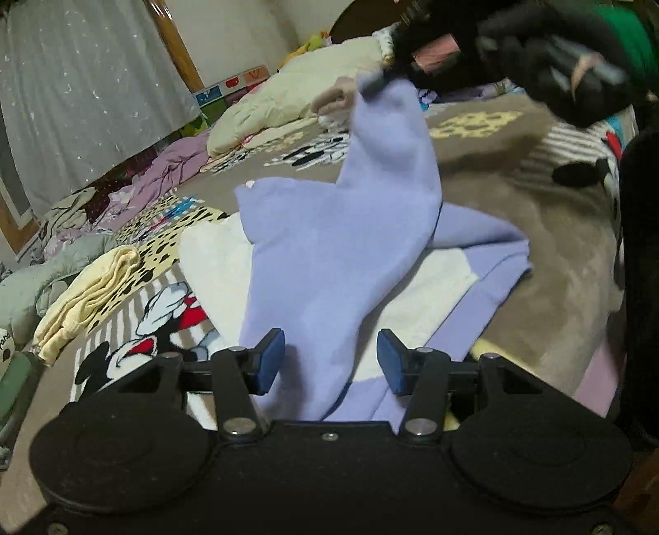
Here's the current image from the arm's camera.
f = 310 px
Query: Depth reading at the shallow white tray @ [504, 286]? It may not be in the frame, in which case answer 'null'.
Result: null
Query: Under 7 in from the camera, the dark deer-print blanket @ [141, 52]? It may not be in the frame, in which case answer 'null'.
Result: null
Query: Locate the brown blanket with one point. It may not be in the frame, in which case answer 'null'.
Result: [515, 198]
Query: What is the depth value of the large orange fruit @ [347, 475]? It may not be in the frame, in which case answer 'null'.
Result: null
